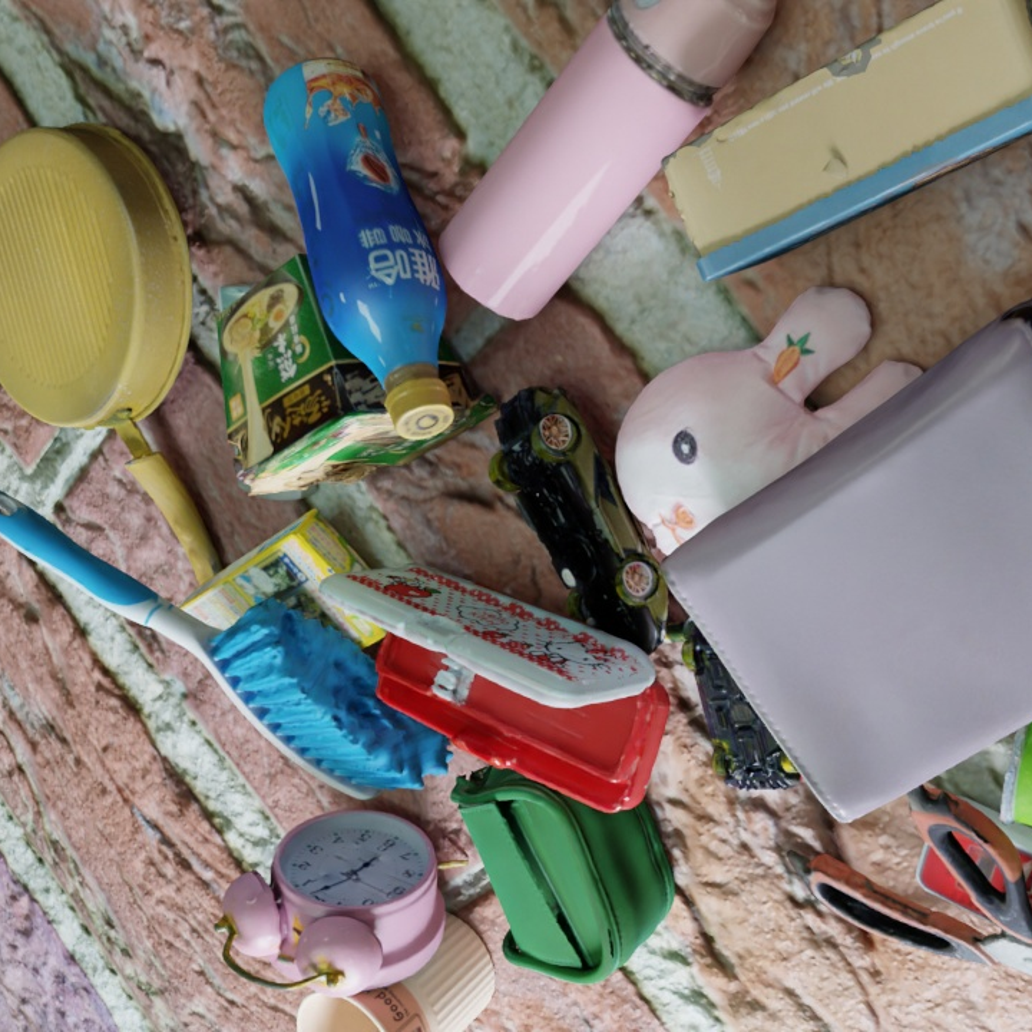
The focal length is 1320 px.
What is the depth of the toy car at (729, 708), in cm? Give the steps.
Opposite edges: (684, 626), (794, 786)
True span: about 10.2 cm
Apparent span = sqrt((794 - 684)^2 + (786 - 626)^2) = 194 px
Depth = focal length * true span / apparent span = 1320 * 10.2 / 194 = 69.4 cm
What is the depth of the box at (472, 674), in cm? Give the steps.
Opposite edges: (320, 594), (662, 740)
True span: about 20.2 cm
Apparent span = sqrt((662 - 320)^2 + (740 - 594)^2) = 372 px
Depth = focal length * true span / apparent span = 1320 * 20.2 / 372 = 71.7 cm
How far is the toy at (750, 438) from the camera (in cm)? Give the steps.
Opposite edges: (622, 496), (872, 321)
True span: about 14.8 cm
Apparent span = sqrt((872 - 622)^2 + (496 - 321)^2) = 305 px
Depth = focal length * true span / apparent span = 1320 * 14.8 / 305 = 64.1 cm
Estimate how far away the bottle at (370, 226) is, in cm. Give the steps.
Opposite edges: (303, 62), (428, 440)
True span: about 20.4 cm
Apparent span = sqrt((428 - 303)^2 + (440 - 62)^2) = 398 px
Depth = focal length * true span / apparent span = 1320 * 20.4 / 398 = 67.7 cm
